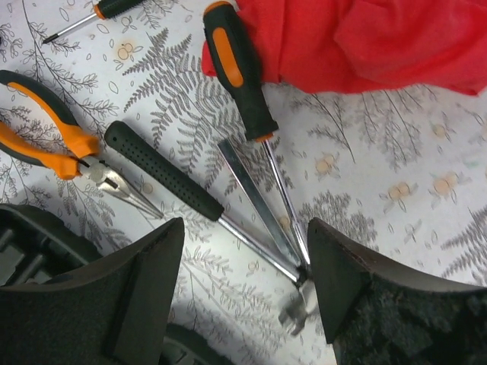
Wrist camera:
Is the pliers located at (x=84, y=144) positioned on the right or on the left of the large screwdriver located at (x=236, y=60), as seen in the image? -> Left
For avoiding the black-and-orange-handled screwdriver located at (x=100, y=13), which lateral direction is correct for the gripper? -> Right
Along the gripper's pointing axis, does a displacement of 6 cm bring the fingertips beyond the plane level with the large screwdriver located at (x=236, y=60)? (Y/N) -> N
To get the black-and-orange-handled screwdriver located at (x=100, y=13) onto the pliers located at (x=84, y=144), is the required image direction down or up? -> Down
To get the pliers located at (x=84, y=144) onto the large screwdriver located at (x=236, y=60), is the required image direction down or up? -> Up
